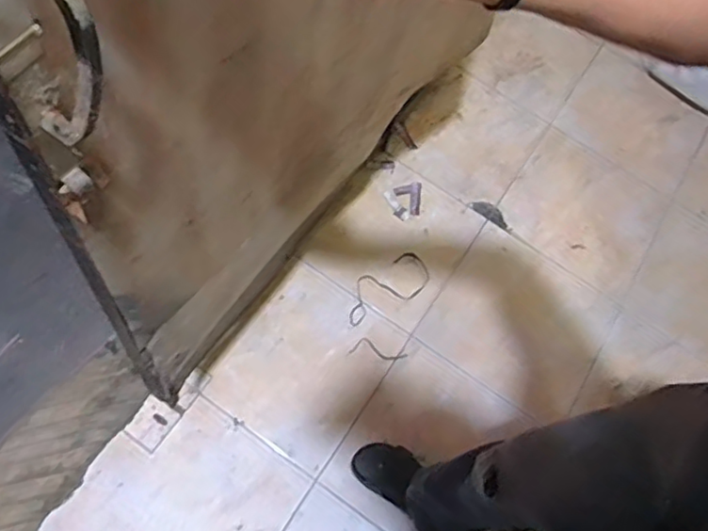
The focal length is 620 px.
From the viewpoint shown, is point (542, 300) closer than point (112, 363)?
No

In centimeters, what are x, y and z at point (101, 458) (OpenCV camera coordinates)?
(-51.3, 39.1, 122.9)

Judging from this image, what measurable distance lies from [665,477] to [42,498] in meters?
1.123

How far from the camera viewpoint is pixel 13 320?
1.340 m

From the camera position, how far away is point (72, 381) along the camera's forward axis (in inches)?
52.96

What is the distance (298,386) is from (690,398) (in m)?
0.885

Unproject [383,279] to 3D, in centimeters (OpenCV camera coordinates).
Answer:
(7.2, 3.3, 151.4)

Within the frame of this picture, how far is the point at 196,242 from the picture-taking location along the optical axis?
0.757m

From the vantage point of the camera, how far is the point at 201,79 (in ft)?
1.816

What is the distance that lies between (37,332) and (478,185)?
1.150m

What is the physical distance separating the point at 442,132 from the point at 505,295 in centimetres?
47.7

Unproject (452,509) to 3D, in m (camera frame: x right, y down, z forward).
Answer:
(0.170, 0.425, 1.085)

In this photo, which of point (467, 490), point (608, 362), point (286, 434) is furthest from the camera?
point (608, 362)

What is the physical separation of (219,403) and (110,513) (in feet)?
0.978

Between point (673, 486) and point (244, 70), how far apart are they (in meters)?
0.555

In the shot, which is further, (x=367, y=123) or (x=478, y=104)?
(x=478, y=104)

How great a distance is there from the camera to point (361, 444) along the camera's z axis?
1.361m

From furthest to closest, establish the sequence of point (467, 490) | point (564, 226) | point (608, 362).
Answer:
point (564, 226)
point (608, 362)
point (467, 490)

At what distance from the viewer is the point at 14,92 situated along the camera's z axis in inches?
14.93

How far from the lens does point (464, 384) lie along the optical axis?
145.3 cm

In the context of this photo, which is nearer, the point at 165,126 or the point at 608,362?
the point at 165,126

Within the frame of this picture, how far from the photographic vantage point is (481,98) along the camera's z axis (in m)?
1.814

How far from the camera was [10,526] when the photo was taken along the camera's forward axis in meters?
1.170
